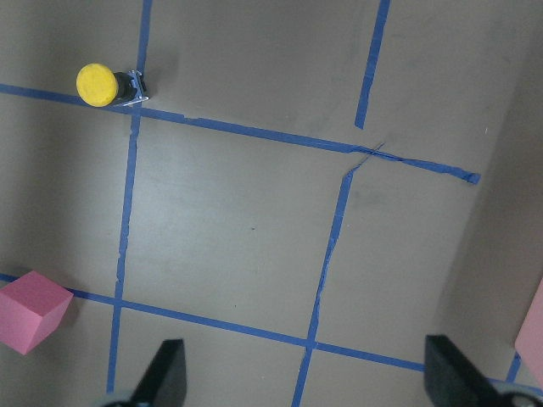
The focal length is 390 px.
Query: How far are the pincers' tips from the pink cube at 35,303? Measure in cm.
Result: 41.0 cm
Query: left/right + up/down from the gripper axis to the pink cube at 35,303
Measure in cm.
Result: left 28.8 cm, then down 8.5 cm
